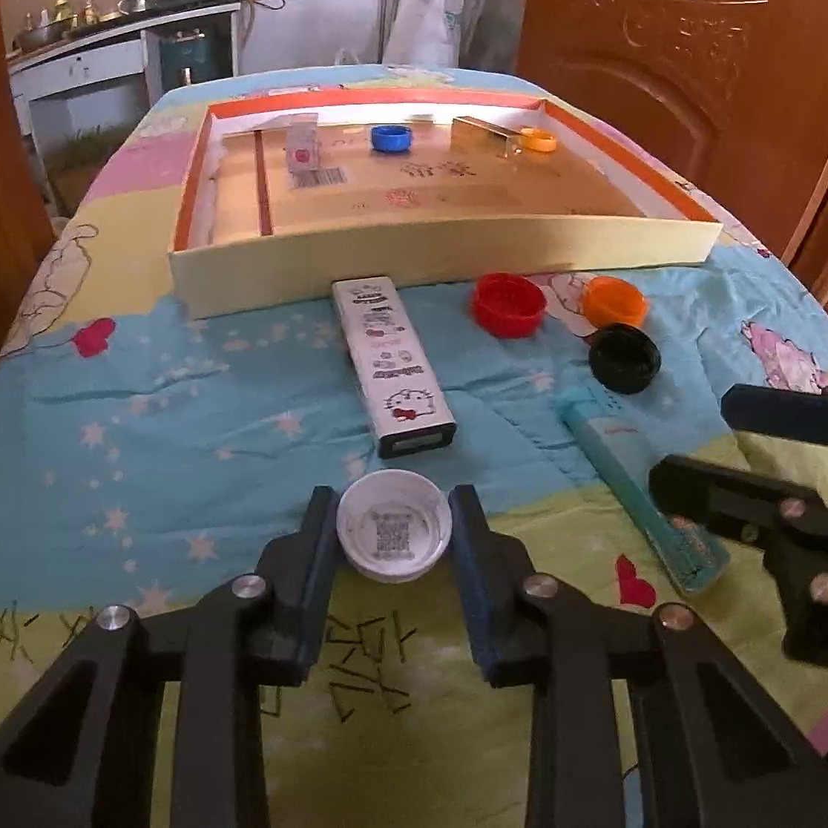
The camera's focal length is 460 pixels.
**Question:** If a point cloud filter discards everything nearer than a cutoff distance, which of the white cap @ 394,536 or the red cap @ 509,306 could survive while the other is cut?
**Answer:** the red cap

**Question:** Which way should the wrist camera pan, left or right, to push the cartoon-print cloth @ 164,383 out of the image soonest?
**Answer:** right

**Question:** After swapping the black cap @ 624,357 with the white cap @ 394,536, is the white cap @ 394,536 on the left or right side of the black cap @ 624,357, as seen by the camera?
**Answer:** right

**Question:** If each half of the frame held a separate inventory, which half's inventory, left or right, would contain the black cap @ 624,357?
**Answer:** right

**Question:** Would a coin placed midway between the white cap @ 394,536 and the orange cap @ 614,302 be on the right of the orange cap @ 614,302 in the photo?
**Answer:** no

